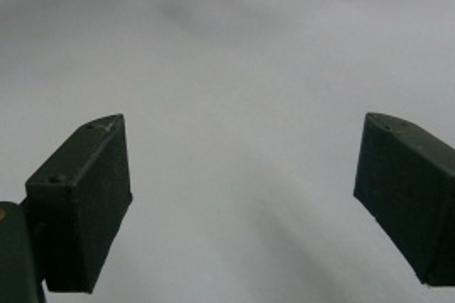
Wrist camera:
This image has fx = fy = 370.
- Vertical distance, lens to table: 14.8 cm
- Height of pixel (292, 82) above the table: 0.0 cm
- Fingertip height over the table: 5.5 cm
